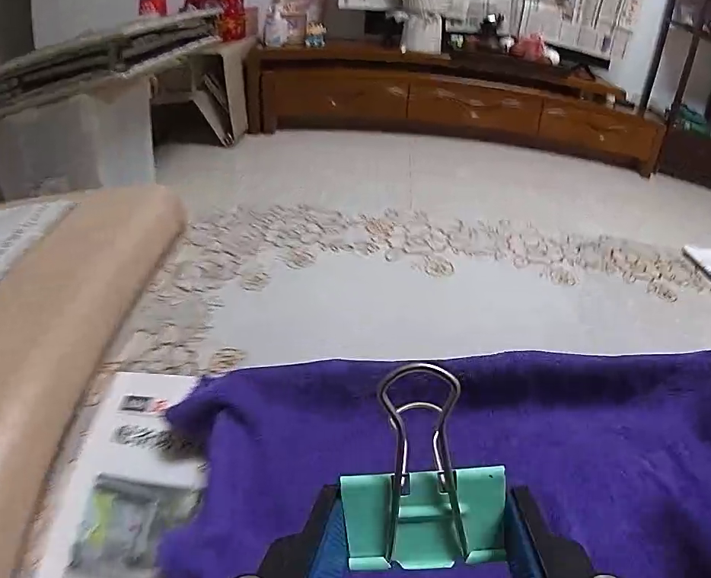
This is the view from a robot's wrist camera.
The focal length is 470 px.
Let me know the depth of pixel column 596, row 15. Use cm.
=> 160
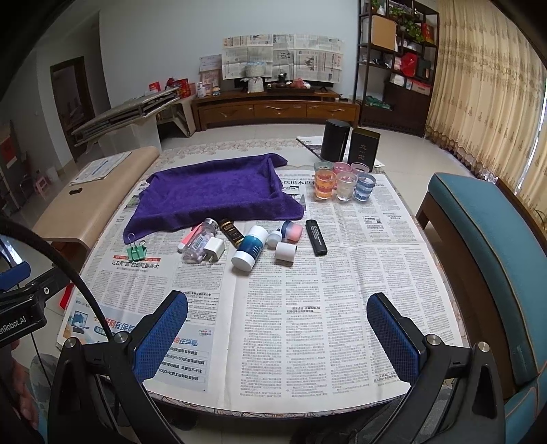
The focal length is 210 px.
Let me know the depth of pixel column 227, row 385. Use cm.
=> 21
